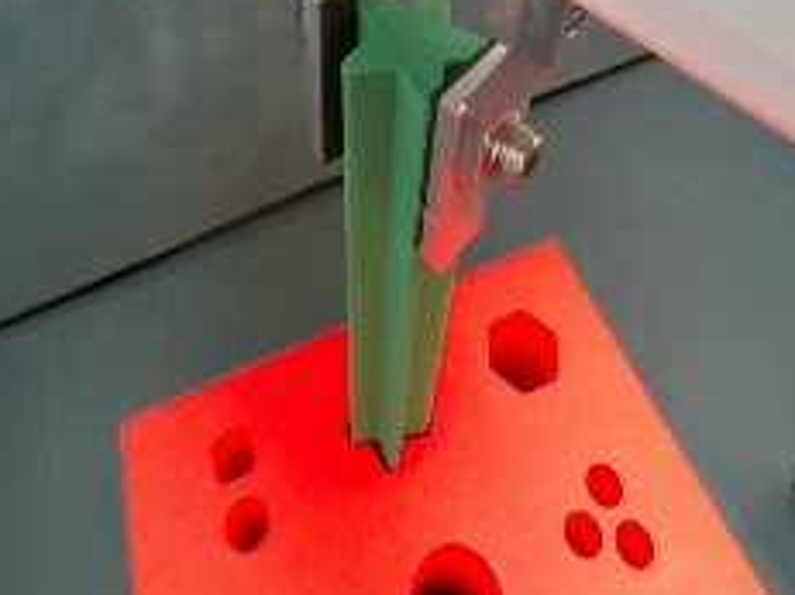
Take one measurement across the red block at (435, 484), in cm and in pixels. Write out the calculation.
Real span ≈ 24.7 cm
Edges: (125, 484), (700, 484)
Apparent span = 700 − 125 = 575 px
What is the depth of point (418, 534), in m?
0.221
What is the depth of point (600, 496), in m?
0.239
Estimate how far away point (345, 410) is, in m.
0.248
